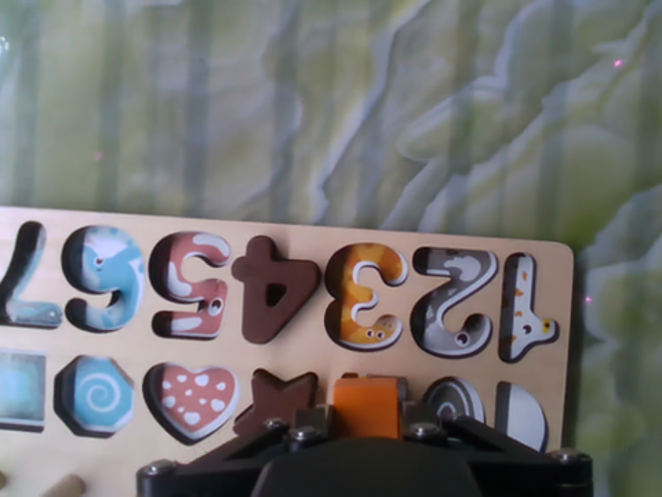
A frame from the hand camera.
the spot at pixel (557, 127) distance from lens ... 26.7cm
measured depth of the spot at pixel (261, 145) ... 28.5cm
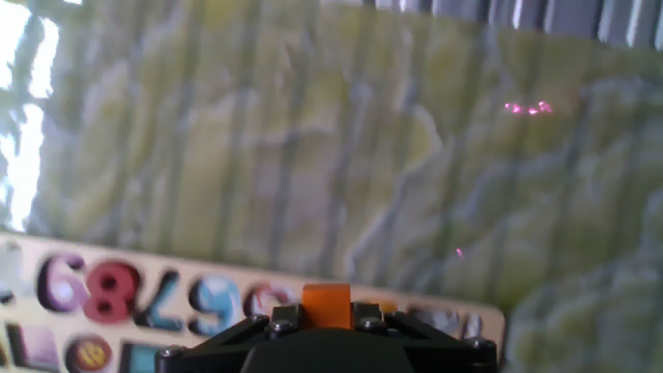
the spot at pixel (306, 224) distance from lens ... 34.1cm
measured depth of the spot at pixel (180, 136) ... 33.9cm
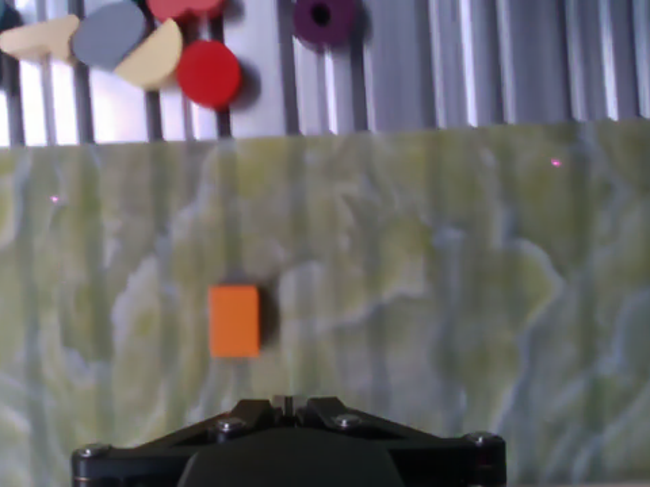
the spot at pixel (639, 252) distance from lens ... 35.8cm
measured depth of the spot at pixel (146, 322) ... 35.3cm
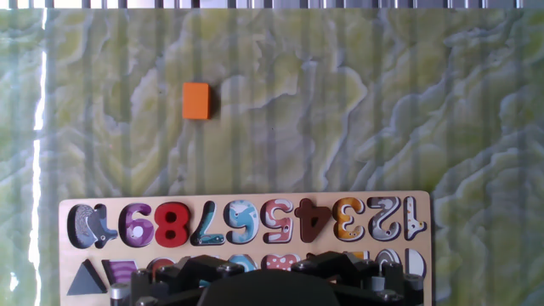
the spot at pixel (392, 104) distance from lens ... 43.0cm
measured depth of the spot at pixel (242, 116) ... 42.7cm
